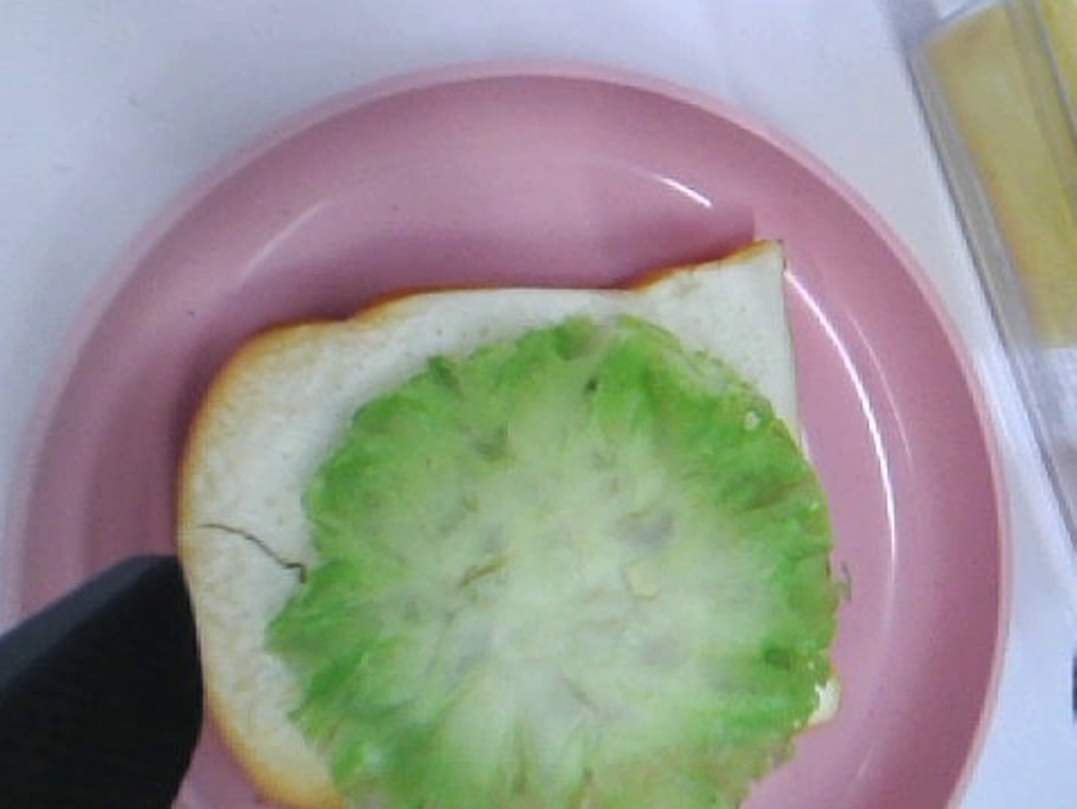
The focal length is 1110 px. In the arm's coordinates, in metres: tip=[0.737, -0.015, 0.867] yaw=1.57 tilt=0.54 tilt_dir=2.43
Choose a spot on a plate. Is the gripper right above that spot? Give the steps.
Plate: at (515, 175)
Where the gripper would land: (434, 513)
Gap right in the picture ≈ 0.020 m
Gap up in the picture ≈ 0.070 m
Picture right, in the arm's axes = (cos(yaw), sin(yaw)) = (cos(1.57), sin(1.57)) = (0.001, 1.000)
Picture up, in the arm's axes = (-sin(yaw), cos(yaw)) = (-1.000, 0.001)
Move = gap right · picture right + gap up · picture up = 0.020 · (0.001, 1.000) + 0.070 · (-1.000, 0.001) = (-0.070, 0.020) m
New position = tip + move = (0.737, -0.015) + (-0.070, 0.020) = (0.667, 0.005) m
Length of the move = √((-0.070)² + 0.020²) = 0.073 m
Lined up (within 0.02 m)? 0.073 ≥ 0.02, so no
